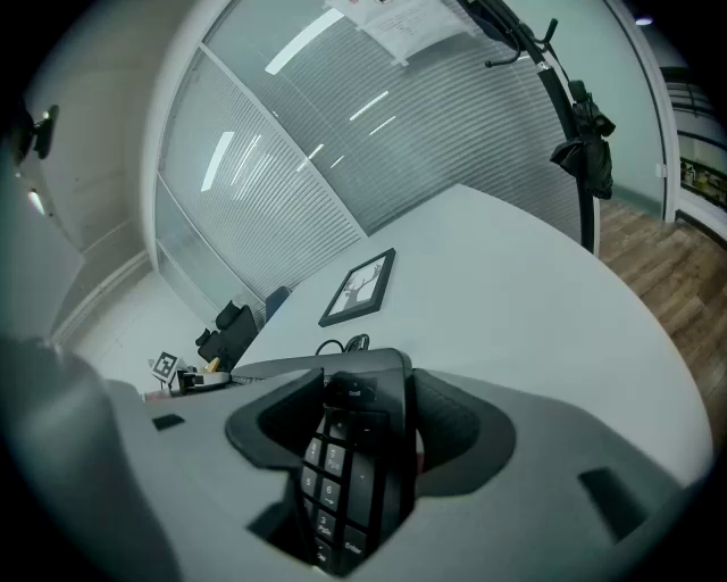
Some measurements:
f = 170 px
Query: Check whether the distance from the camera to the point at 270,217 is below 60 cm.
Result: no
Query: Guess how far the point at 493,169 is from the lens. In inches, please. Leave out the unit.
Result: 18.8
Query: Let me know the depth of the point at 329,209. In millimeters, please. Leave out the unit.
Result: 744
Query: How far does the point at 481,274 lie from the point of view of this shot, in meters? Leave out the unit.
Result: 0.185
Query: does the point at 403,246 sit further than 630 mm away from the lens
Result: no
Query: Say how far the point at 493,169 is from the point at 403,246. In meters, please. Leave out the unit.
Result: 0.517
